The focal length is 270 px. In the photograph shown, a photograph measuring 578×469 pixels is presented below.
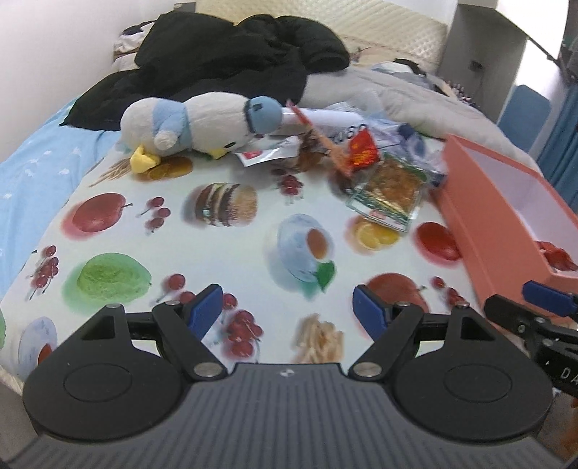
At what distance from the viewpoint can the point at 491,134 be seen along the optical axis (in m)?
0.707

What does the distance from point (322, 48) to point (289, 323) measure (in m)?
0.689

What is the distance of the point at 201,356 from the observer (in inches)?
2.53

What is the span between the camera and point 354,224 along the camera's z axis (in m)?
0.368

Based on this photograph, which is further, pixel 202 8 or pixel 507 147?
pixel 202 8

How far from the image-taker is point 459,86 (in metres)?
1.625

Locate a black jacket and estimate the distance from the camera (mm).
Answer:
[231, 61], 533 mm

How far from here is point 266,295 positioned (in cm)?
26.5

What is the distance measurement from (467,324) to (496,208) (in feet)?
0.982

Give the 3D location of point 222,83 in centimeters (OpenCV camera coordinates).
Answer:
(-14.9, -32.1, 52.9)

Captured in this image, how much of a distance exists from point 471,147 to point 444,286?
0.301 meters

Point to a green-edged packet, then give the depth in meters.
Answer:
[388, 193], 0.421 meters

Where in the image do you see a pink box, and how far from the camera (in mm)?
(506,217), 260 mm

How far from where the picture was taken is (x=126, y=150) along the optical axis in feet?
1.395

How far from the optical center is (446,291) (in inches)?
11.75

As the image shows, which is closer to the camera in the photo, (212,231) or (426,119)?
(212,231)

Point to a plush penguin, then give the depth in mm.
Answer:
(202, 125), 368 mm

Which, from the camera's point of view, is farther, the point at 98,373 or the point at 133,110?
the point at 133,110

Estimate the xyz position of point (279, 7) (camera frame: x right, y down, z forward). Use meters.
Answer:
(-0.067, -1.449, 1.345)

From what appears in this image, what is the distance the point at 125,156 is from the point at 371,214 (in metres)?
0.431

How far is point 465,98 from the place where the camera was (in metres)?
1.621
